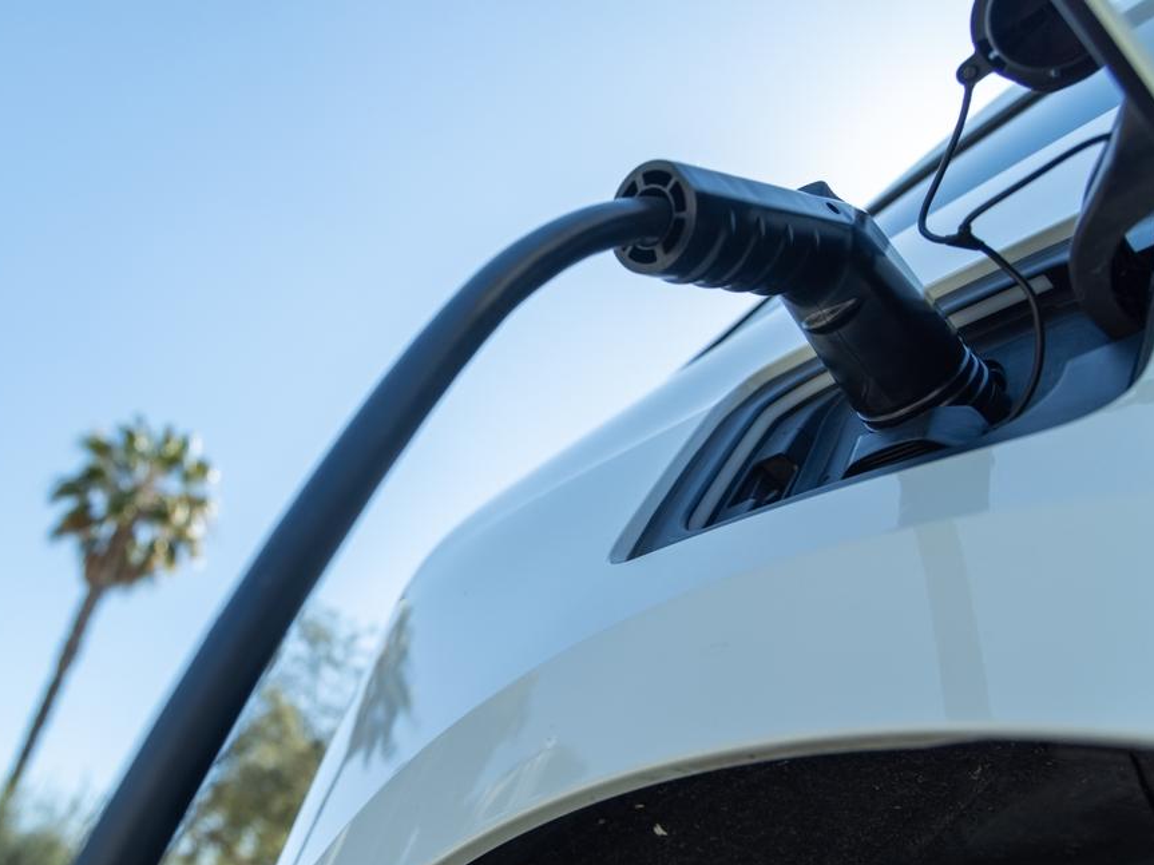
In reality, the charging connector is 6.0 centimetres wide.
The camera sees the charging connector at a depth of 72.4 centimetres.
